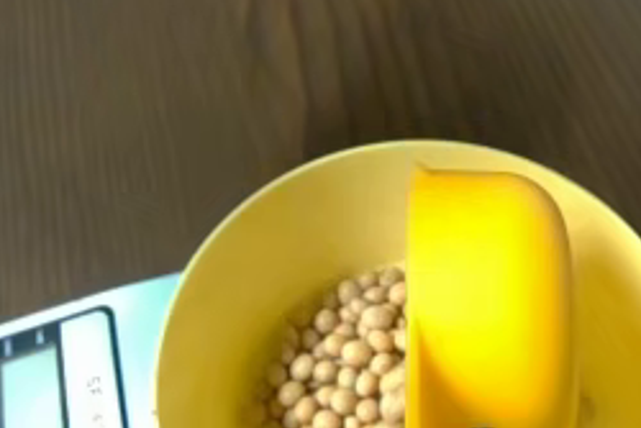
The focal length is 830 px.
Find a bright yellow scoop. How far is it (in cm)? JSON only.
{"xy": [488, 265], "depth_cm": 14.4}
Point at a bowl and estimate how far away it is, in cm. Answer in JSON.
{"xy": [316, 229], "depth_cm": 22.1}
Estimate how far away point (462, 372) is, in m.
0.140
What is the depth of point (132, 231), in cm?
30.1
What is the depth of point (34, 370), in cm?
25.2
